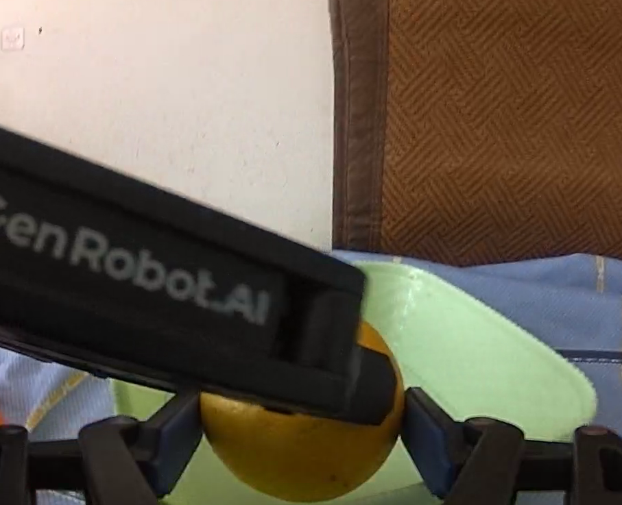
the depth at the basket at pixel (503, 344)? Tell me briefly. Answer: The camera is 22.6 centimeters from the basket at pixel (503, 344).
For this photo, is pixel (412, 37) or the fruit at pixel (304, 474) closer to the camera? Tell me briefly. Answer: The fruit at pixel (304, 474) is closer.
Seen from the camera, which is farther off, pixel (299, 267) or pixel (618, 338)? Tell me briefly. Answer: Pixel (618, 338) is further away.
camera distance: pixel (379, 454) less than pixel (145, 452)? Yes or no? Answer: no
